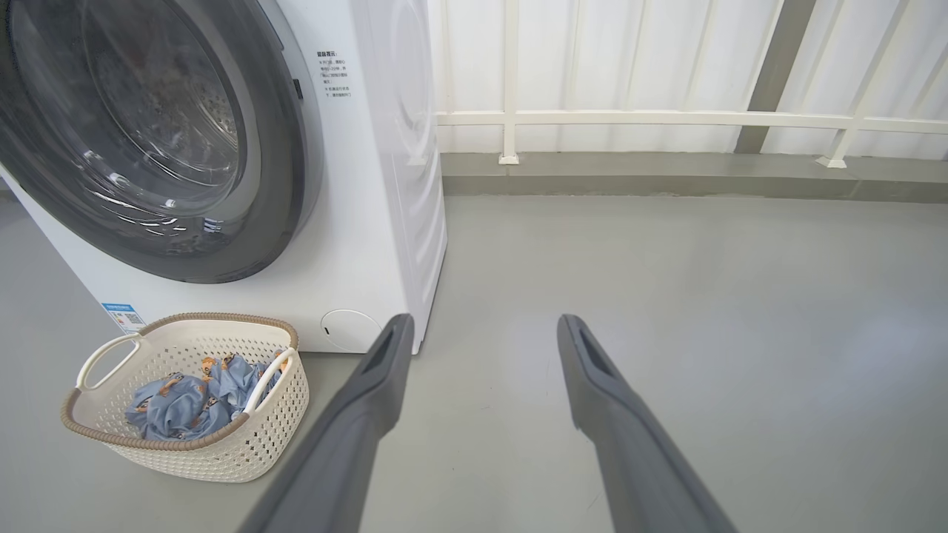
Give me the depth of the basket. Measure in millimetres.
=> approximately 446 millimeters
Looking at the basket, how wide is it in millimetres?
=> approximately 309 millimeters
I'm wondering how far the white railing near (854, 123) is from the basket near (235, 454). Measure in millimetres.
=> approximately 1774 millimeters
